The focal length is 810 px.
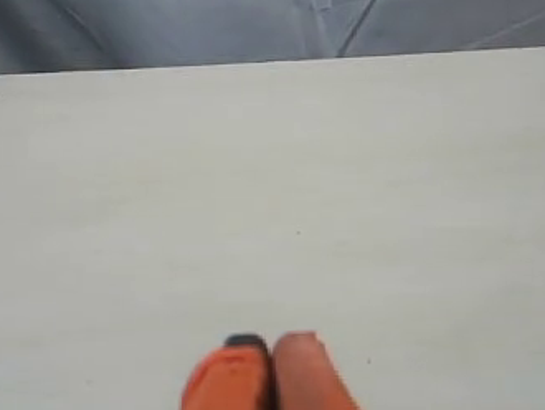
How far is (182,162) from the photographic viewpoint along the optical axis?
21.66 inches

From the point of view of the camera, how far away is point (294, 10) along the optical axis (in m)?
0.814

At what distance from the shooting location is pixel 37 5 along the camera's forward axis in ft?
2.955

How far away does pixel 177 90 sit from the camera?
2.144 feet

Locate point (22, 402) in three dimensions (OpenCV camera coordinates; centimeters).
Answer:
(-11.3, 8.9, 37.0)

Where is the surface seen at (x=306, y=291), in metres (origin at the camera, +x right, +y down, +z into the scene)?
(0.018, 0.045, 0.429)

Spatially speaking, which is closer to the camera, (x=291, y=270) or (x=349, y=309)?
(x=349, y=309)

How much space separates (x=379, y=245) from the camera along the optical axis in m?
0.462

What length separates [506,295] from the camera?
16.63 inches

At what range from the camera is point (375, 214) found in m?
0.490

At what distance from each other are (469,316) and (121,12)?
0.571m

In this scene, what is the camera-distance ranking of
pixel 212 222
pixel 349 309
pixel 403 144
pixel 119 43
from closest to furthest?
pixel 349 309 → pixel 212 222 → pixel 403 144 → pixel 119 43

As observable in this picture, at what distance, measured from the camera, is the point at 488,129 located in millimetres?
579

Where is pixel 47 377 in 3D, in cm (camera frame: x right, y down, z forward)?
(-10.5, 8.0, 38.3)

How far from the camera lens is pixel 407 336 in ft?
1.307

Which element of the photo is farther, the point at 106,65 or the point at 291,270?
the point at 106,65

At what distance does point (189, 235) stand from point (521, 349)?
0.637 feet

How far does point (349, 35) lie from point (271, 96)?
8.95 inches

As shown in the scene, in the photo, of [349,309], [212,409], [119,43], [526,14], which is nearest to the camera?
[212,409]

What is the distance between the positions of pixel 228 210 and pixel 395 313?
0.133 meters

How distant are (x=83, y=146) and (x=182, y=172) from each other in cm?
8.5

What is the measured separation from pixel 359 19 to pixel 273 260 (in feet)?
1.429

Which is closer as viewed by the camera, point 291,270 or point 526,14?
point 291,270
